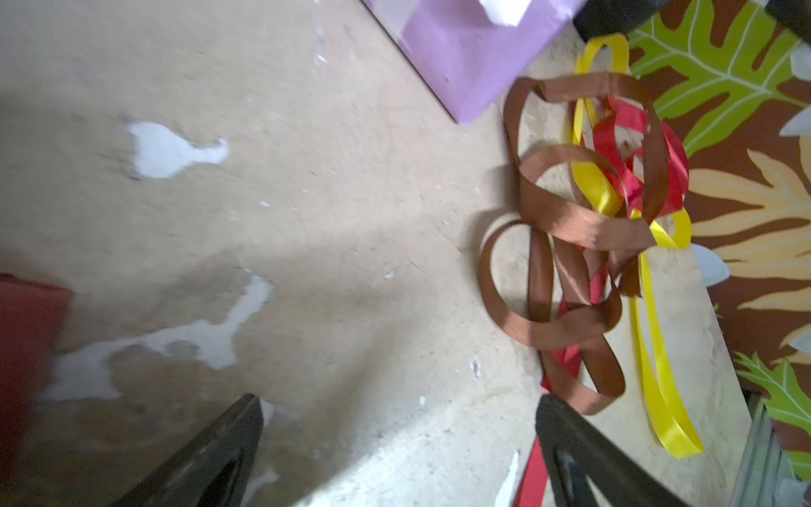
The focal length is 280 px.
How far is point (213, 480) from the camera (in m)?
0.078
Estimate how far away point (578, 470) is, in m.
0.080
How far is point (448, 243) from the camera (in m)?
0.168
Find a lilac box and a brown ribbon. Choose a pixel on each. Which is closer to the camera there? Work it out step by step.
Lilac box: pixel (469, 57), depth: about 15.4 cm
Brown ribbon: pixel (595, 240), depth: about 17.7 cm
Compare the depths: 15.4 < 17.7
Answer: lilac box
